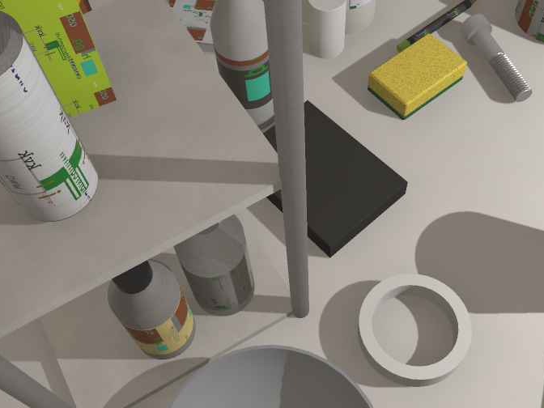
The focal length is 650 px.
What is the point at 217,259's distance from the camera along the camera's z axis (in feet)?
1.698

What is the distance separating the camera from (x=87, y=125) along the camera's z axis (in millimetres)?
445

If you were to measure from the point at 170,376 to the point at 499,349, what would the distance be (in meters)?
0.299

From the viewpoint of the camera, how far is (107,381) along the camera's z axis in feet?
1.927

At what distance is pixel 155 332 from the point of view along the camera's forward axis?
53.3 centimetres

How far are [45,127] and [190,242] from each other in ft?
0.632

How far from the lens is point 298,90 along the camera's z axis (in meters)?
0.335

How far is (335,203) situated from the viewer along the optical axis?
65.0 cm

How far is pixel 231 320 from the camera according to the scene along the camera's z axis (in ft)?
2.002

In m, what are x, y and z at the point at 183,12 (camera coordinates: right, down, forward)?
(-0.111, -0.239, 0.808)

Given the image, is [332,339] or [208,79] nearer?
[208,79]

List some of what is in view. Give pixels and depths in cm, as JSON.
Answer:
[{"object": "bolt", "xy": [495, 55], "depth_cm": 73.6}, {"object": "bottle", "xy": [153, 309], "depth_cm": 50.9}, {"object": "can", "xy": [7, 110], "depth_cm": 31.5}]

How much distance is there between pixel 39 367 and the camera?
1.995 feet

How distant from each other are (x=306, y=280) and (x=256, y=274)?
9.5 centimetres

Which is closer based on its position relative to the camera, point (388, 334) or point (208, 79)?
point (208, 79)

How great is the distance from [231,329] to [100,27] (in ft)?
0.956

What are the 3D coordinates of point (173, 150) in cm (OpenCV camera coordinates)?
(-6.5, -3.5, 43.0)
